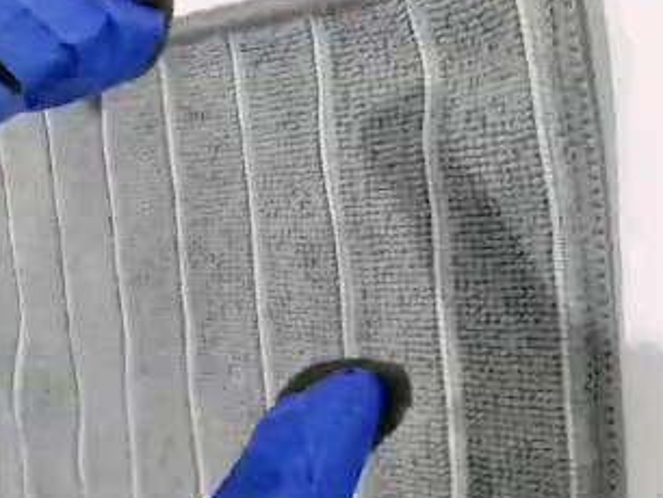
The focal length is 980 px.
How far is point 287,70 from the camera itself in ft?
0.63

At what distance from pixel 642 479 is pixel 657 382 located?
17mm

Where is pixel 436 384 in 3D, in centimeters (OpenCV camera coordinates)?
(1.9, 2.5, 17.6)

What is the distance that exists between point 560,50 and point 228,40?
79mm

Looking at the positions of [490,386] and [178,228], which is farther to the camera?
[178,228]

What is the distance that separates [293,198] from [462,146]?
0.145 ft

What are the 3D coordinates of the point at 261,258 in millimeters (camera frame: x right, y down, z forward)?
(-14, 2, 206)

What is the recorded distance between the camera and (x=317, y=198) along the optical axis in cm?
19.1

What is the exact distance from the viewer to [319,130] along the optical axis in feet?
0.62

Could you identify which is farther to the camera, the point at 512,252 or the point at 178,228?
the point at 178,228

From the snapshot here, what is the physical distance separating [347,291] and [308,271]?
1.1 centimetres

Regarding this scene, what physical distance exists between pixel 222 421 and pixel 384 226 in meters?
0.07

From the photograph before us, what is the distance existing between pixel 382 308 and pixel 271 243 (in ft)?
0.10

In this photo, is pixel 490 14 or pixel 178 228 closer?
pixel 490 14

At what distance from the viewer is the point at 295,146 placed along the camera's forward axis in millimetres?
193

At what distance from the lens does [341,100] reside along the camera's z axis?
0.601ft

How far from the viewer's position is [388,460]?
186 millimetres

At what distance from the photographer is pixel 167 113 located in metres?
0.22

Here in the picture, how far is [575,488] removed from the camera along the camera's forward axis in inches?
6.28

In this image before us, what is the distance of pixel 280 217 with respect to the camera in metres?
0.20

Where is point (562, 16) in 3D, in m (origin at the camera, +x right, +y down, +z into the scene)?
(0.036, -0.036, 0.150)
